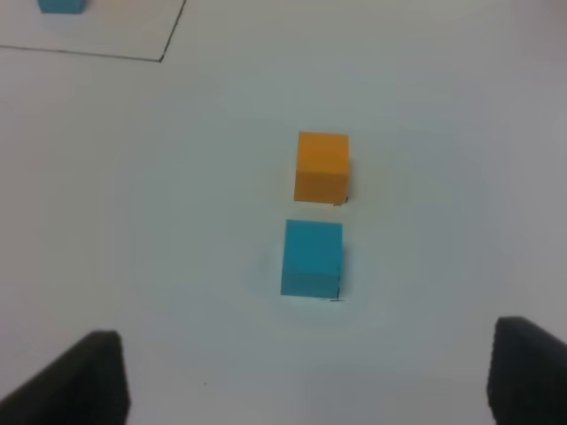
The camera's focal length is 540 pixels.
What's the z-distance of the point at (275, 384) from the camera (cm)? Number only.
35.9
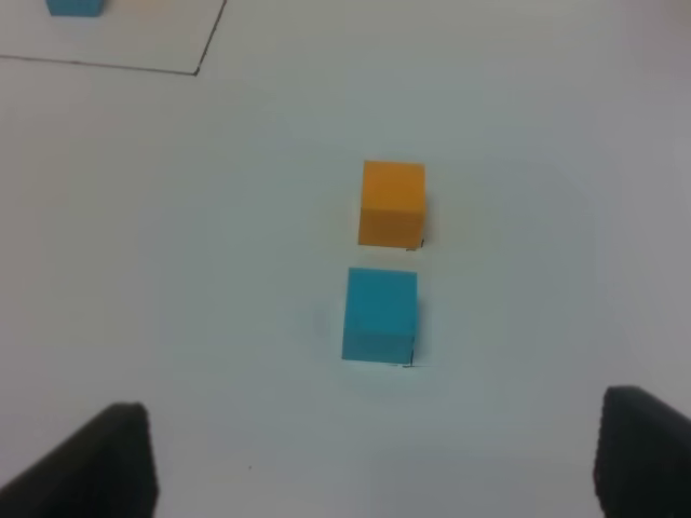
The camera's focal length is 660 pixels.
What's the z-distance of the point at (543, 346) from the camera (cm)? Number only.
40.6
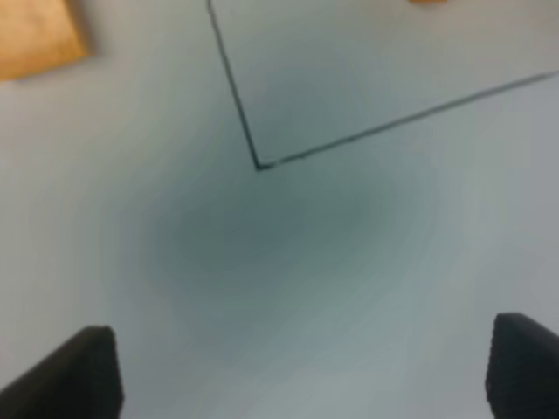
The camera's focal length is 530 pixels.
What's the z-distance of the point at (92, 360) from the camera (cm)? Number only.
10.4
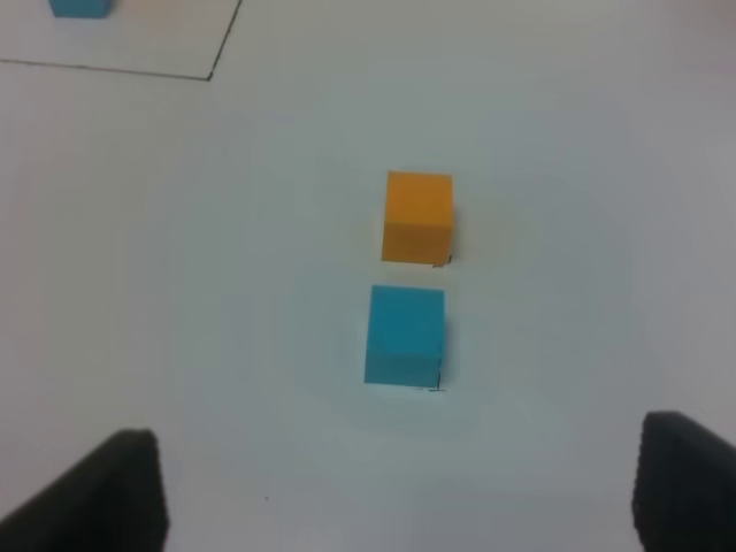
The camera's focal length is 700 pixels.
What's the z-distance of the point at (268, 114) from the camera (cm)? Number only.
51.1
